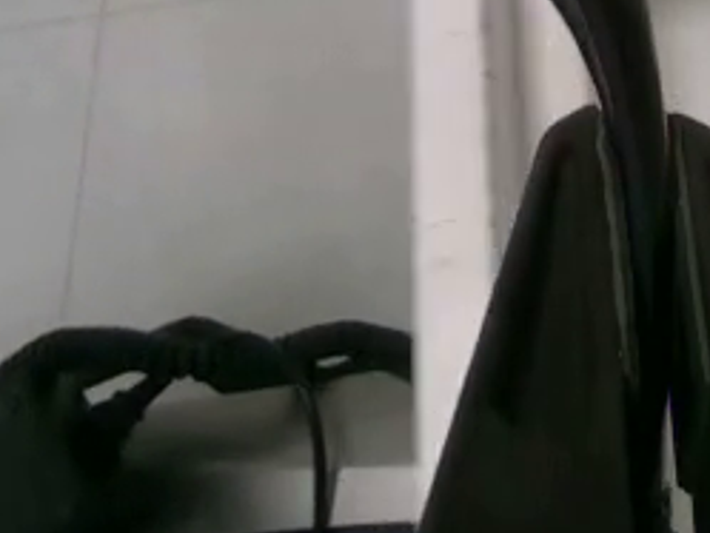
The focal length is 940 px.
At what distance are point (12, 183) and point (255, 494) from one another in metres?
0.558

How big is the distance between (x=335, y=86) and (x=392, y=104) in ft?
0.198

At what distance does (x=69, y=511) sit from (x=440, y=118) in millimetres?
415

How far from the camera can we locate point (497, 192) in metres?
0.211

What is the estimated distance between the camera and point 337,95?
885 mm

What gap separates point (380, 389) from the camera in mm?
576

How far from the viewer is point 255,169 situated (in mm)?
900

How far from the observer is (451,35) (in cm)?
21.8

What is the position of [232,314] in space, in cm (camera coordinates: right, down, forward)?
(-10.2, 4.0, 87.6)

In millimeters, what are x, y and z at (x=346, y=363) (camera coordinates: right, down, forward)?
(-3, 58, 596)

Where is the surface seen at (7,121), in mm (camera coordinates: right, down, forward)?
(-342, -151, 1032)

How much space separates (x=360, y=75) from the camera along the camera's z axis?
880 mm

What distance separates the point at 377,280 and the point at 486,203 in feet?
2.022

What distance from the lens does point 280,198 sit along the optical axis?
881mm

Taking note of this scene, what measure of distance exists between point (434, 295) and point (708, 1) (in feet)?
0.768

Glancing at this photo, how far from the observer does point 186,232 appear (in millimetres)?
913

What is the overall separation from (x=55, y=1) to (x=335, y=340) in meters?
0.627

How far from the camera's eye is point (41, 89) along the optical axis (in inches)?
40.36
